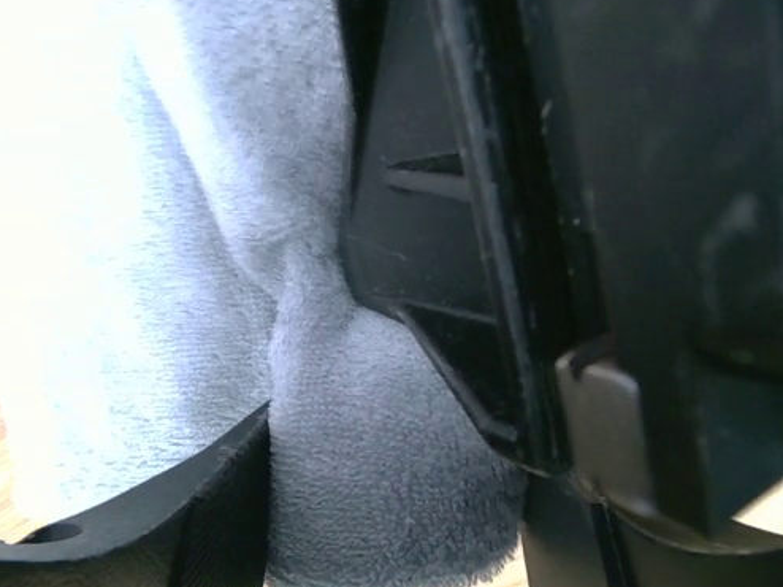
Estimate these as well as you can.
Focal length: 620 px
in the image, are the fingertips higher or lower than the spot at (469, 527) Higher
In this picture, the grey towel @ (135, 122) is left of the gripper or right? Left
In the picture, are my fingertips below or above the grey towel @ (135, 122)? Below
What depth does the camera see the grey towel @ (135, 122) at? 5.9 inches
